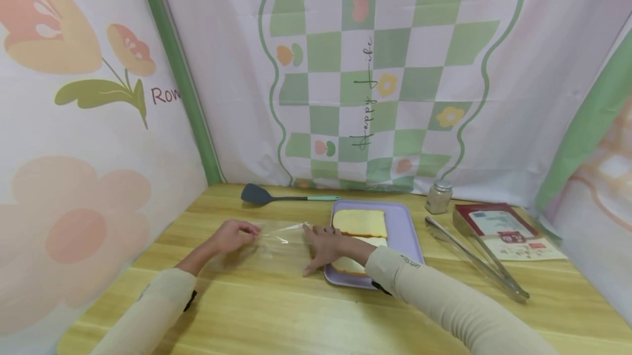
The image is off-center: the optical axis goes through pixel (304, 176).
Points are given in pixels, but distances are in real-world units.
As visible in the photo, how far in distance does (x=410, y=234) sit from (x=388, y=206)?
127 millimetres

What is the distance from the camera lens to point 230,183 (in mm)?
889

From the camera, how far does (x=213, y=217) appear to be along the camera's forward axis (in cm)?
74.2

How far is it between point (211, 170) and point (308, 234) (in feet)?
1.56

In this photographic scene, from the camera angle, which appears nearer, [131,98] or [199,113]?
[131,98]

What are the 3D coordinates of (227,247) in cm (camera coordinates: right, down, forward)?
(-16.8, 17.2, 51.7)

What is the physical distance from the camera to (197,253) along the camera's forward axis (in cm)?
47.6

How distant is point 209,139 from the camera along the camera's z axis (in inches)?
30.72

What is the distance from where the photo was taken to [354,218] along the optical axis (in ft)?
2.19

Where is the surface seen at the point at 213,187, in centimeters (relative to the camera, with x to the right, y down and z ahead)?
(-33.0, 4.2, 85.8)

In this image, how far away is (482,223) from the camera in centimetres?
62.0

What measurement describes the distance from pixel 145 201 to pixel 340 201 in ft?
1.75

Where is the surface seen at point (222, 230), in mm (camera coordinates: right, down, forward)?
(-185, 135, 534)

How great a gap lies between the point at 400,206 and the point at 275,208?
0.38 meters

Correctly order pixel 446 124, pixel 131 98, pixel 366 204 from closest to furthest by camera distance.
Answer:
1. pixel 131 98
2. pixel 446 124
3. pixel 366 204

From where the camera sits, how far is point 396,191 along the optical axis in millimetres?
791

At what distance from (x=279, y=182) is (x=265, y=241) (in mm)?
269

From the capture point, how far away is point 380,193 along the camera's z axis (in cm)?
79.0

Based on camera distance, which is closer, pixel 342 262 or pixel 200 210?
pixel 342 262

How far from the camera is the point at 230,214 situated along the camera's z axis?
750 millimetres

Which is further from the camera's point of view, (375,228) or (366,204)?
(366,204)

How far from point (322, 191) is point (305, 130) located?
0.26 metres

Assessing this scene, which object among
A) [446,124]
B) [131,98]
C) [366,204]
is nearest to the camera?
[131,98]
